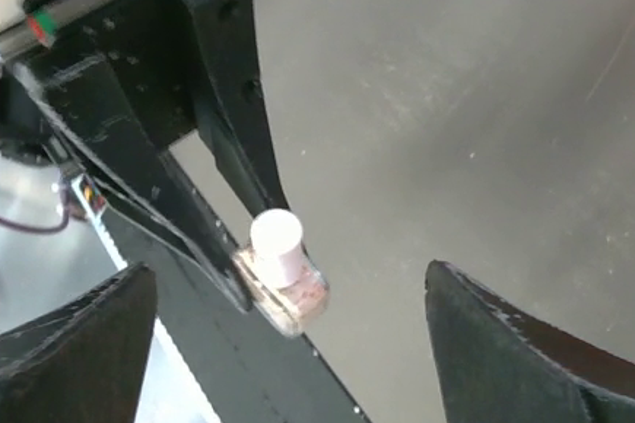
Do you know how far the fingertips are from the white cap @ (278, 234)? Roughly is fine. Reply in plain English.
Something like 3 cm.

